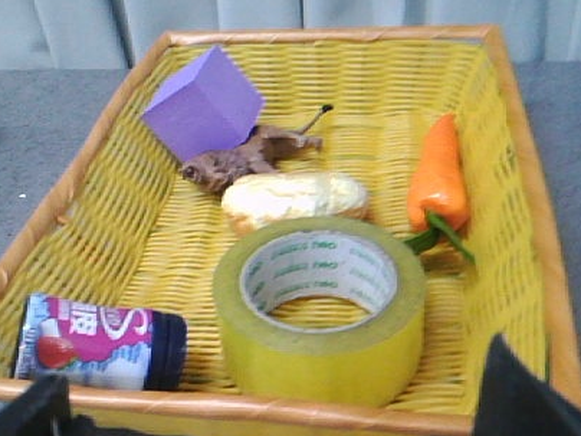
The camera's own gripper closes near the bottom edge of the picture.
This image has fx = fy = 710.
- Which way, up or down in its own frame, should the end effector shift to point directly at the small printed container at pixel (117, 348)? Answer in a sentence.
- In the end effector's frame, the vertical direction toward the small printed container at pixel (117, 348) is down.
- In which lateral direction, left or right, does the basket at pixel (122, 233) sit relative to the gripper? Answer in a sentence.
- The basket at pixel (122, 233) lies to the gripper's left.
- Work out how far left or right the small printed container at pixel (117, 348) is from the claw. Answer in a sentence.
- Compared with the fingertips, the small printed container at pixel (117, 348) sits off to the side by 7.6 centimeters left.
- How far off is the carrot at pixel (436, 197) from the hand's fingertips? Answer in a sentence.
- The carrot at pixel (436, 197) sits 34.9 centimeters from the gripper's fingertips.
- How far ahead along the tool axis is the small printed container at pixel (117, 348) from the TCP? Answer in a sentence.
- The forward offset of the small printed container at pixel (117, 348) from the gripper's fingertips along the gripper's pointing direction is 20.2 centimeters.
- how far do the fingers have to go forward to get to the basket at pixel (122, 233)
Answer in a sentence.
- Looking down the gripper's axis, the fingertips are behind the basket at pixel (122, 233) by 34.6 centimeters.
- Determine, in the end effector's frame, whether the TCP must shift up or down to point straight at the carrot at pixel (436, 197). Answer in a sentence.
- In the end effector's frame, pointing straight at the carrot at pixel (436, 197) requires the gripper to move down.
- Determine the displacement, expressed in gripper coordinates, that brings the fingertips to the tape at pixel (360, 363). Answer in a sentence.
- Measured from the fingertips in the gripper frame, the tape at pixel (360, 363) lies 4.1 centimeters right, 10.8 centimeters down and 19.3 centimeters forward.
